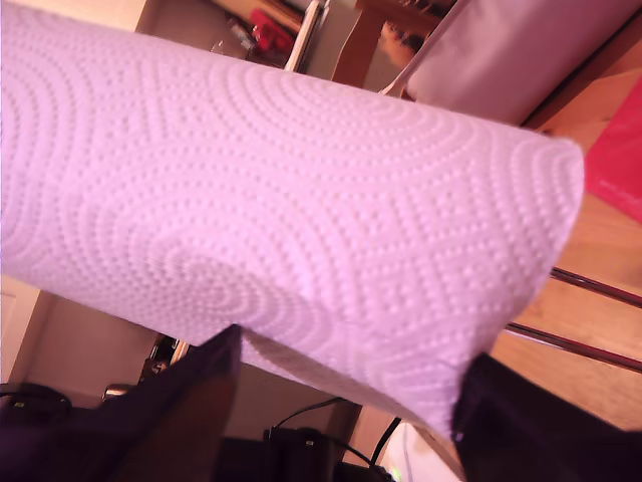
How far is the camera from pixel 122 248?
12.2 centimetres

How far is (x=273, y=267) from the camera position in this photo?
11.0 cm

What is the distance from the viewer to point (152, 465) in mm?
81

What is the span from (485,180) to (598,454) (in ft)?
0.202

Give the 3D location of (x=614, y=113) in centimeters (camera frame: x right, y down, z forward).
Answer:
(25.2, -11.4, 40.1)

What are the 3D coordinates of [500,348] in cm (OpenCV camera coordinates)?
(16.3, 10.0, 43.1)

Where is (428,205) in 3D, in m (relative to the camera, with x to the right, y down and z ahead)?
(0.024, -0.009, 0.106)

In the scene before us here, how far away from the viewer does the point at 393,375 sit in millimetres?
112

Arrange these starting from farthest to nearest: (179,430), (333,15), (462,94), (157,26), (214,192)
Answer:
(157,26) > (333,15) > (462,94) > (214,192) > (179,430)

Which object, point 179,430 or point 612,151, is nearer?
point 179,430

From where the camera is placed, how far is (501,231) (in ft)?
0.335

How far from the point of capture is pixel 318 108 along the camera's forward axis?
12.0 cm

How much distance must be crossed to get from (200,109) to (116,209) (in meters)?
0.034

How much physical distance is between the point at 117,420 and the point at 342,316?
5.1 centimetres

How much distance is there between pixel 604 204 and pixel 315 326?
356mm

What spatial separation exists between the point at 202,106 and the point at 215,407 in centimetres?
7.6

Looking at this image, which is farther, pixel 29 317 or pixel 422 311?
pixel 29 317

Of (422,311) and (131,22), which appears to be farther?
(131,22)

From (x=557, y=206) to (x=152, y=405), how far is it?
94 mm

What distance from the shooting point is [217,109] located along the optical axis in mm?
120

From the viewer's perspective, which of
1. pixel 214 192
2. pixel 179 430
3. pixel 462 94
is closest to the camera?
pixel 179 430

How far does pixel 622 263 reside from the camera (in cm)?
34.5

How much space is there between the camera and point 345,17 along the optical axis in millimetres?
2027
